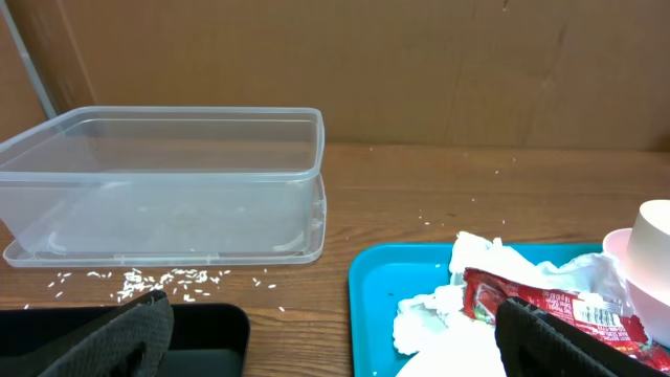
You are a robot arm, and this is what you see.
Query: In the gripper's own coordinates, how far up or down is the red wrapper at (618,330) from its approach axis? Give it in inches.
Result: Down: 5.5 in
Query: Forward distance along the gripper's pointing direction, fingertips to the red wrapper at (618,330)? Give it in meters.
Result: 0.115 m
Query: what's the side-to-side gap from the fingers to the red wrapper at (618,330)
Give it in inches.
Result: Right: 8.5 in
